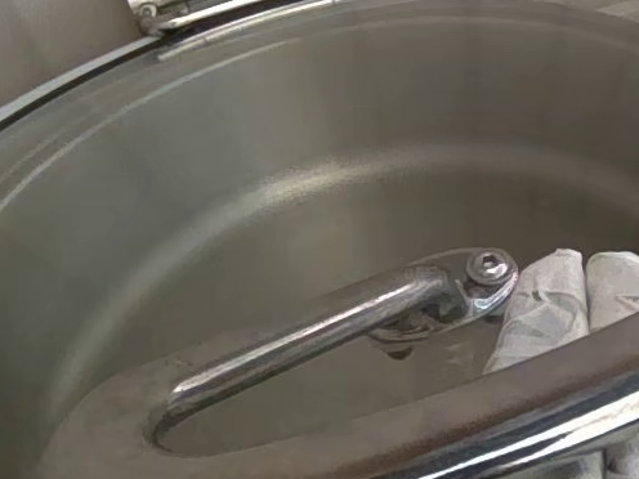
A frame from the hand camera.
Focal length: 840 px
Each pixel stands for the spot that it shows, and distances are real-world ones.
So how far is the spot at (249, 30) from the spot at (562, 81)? 14.2 centimetres
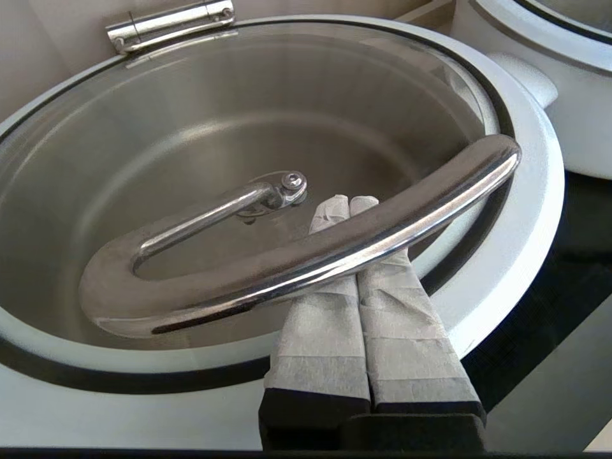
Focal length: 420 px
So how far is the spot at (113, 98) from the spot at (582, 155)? 40.6 centimetres
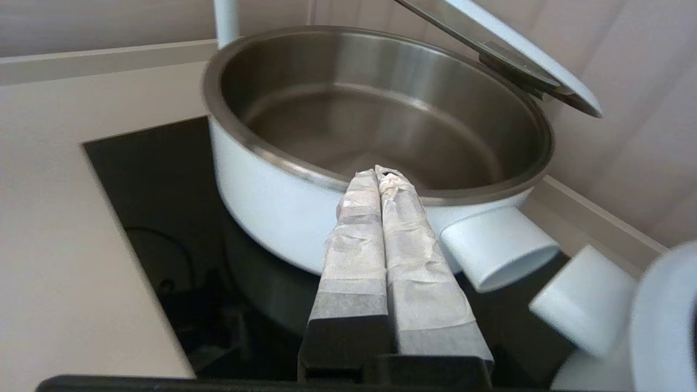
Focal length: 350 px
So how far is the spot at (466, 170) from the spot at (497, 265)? 20.8 centimetres
